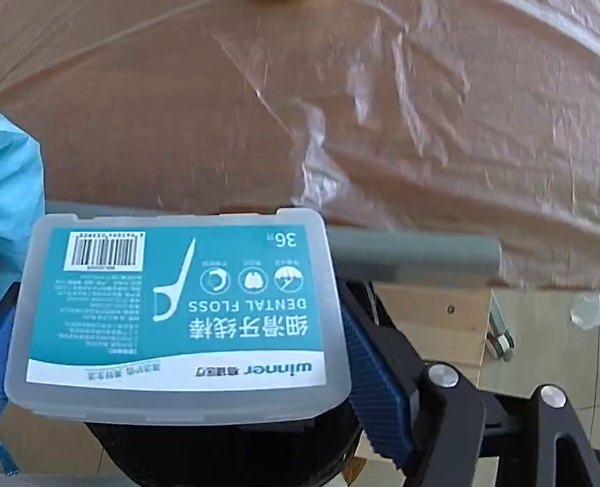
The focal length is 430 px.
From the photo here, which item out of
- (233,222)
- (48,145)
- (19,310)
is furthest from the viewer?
(48,145)

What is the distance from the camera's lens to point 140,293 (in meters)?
0.10

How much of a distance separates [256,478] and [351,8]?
298 mm

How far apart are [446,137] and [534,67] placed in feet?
0.22

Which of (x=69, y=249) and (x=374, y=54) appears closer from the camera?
(x=69, y=249)

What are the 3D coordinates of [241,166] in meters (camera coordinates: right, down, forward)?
(-0.027, -0.036, 0.196)

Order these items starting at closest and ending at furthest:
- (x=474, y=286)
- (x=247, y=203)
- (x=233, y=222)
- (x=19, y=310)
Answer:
1. (x=19, y=310)
2. (x=233, y=222)
3. (x=474, y=286)
4. (x=247, y=203)

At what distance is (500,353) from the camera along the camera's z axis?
852 millimetres

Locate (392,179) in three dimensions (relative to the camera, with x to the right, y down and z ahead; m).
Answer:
(0.040, -0.026, 0.177)

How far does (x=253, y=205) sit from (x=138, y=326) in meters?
0.10

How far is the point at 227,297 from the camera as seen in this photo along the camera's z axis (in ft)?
0.33

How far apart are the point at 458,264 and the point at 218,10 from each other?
0.671ft

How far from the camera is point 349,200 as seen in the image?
0.18 metres

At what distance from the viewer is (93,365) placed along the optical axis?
0.281 ft

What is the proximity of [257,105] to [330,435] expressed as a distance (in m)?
0.20

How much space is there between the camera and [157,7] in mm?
252

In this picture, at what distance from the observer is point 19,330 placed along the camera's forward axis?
0.276 feet

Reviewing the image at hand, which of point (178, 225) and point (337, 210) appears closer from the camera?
point (178, 225)

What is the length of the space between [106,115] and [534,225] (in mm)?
234

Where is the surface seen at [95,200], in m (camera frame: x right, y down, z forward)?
(-0.108, -0.021, 0.208)

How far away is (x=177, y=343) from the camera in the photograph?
9.3 cm

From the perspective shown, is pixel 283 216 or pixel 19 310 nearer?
pixel 19 310

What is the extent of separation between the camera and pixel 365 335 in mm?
98
